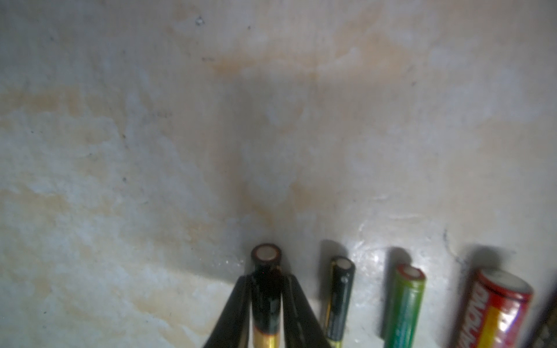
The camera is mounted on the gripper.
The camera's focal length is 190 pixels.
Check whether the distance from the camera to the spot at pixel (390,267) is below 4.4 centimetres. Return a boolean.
False

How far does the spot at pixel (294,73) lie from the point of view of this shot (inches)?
2.9 inches.

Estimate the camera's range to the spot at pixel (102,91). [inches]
3.5 inches.

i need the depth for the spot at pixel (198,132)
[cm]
8.5 centimetres.

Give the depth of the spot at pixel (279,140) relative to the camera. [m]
0.080 metres.

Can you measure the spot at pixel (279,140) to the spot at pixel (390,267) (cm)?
7.1 centimetres.

